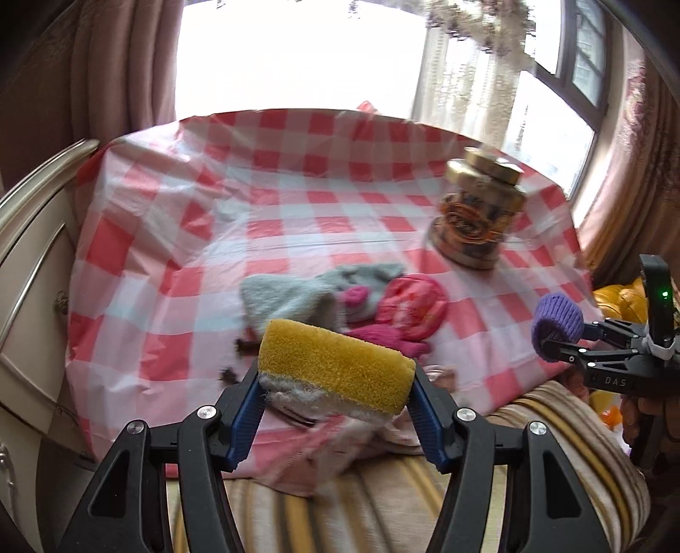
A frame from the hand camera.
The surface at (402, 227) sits 17 inches from the camera.
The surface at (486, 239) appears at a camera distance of 13 inches.
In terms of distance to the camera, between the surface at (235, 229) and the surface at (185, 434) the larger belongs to the surface at (235, 229).
